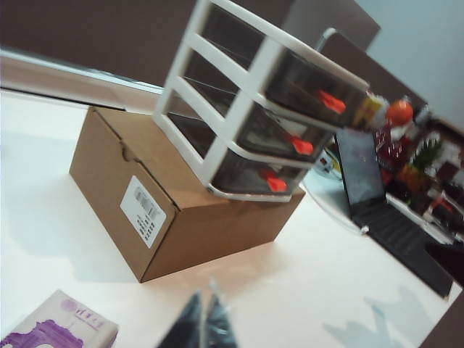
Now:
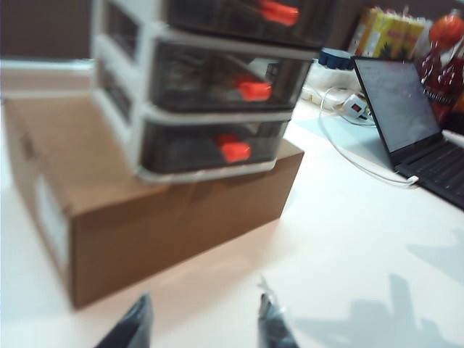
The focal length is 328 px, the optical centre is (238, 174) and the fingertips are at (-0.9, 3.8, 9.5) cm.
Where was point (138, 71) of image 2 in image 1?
[228, 117]
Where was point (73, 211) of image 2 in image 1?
[179, 205]
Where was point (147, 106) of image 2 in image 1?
[234, 143]
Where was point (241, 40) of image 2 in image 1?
[302, 113]
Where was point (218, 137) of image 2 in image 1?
[262, 172]
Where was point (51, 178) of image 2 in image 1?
[151, 179]
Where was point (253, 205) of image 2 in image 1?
[265, 226]
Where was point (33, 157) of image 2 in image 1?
[126, 160]
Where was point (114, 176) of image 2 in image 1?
[191, 186]
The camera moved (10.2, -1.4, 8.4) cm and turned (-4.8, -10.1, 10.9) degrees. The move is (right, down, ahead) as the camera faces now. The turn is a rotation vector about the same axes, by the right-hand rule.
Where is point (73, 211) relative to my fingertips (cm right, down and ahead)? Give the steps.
Match in image 1: (179, 205)
Lens distortion: small
Corrected for the turn = (179, 205) rotated by (4.8, 10.1, -10.9) degrees = (241, 182)
Parallax in x = 241 - 73 = 168 px
Pixels from centre = 241 - 238 = 3 px
Depth = (focal length · move right - pixels from centre · move ahead) / parallax = (328 · 10.2 - 3 · 8.4) / 168 = (3345.6 - 25.2) / 168 = 3320.4 / 168 = 19.8 cm
Right of the camera ≈ -9.8 cm
Down from the camera ≈ 2.2 cm
From the fingertips = (right, down, depth) - fingertips = (-9.8, 2.2, 19.8) - (-0.9, 3.8, 9.5) = (-8.9, -1.6, 10.3) cm
Is that point where the fingertips would close? no
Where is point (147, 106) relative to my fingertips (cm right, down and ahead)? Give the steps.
Match in image 1: (234, 143)
Lens distortion: small
Corrected for the turn = (234, 143) rotated by (4.8, 10.1, -10.9) degrees = (284, 110)
Parallax in x = 284 - 147 = 137 px
Pixels from centre = 284 - 238 = 46 px
Depth = (focal length · move right - pixels from centre · move ahead) / parallax = (328 · 10.2 - 46 · 8.4) / 137 = (3345.6 - 386.4) / 137 = 2959.2 / 137 = 21.6 cm
Right of the camera = (x - centre x) · depth / focal length = (147 - 238) · 21.6 / 328 = -6.0 cm
Down from the camera = (y - centre y) · depth / focal length = (106 - 174) · 21.6 / 328 = -4.5 cm
From the fingertips = (right, down, depth) - fingertips = (-6.0, -4.5, 21.6) - (-0.9, 3.8, 9.5) = (-5.1, -8.3, 12.1) cm
Is that point where the fingertips would close? no
